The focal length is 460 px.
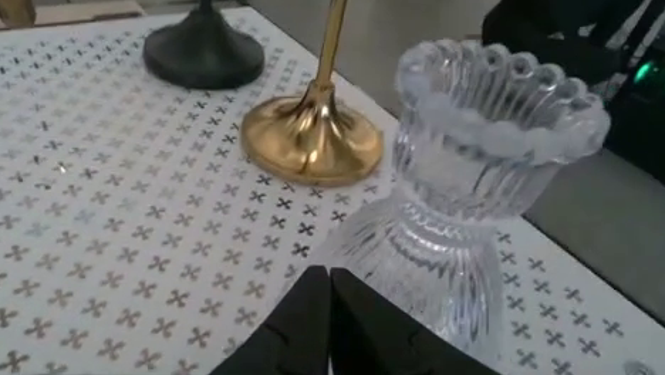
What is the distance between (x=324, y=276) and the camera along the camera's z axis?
9.6 centimetres

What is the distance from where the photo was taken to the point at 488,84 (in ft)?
0.458

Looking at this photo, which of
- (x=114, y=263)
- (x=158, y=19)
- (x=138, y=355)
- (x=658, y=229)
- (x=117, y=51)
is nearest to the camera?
(x=138, y=355)

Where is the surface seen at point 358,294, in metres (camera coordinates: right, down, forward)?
(0.005, 0.020, 0.087)

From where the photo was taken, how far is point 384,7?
325.7 centimetres

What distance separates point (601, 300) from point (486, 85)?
9.8 centimetres

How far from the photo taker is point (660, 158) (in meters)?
2.190

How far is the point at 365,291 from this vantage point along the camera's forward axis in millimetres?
88

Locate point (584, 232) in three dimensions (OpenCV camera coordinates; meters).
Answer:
(0.902, 0.165, 1.766)

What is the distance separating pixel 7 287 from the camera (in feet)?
0.431

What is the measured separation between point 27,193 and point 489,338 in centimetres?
16.9

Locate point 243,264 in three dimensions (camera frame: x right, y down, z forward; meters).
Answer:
(-0.031, 0.027, 0.158)

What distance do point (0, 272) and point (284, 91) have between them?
0.164 meters

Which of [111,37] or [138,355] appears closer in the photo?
[138,355]

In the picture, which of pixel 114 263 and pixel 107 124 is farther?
pixel 107 124

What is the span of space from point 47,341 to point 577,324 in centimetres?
17.2

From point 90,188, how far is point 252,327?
8.7 cm

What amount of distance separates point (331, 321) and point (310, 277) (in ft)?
0.046

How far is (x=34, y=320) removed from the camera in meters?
0.125

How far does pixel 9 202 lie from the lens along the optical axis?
15.7cm

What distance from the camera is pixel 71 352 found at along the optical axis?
4.76 inches

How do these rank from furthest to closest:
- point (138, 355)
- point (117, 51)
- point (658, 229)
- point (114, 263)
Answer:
1. point (658, 229)
2. point (117, 51)
3. point (114, 263)
4. point (138, 355)

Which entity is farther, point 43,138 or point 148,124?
point 148,124
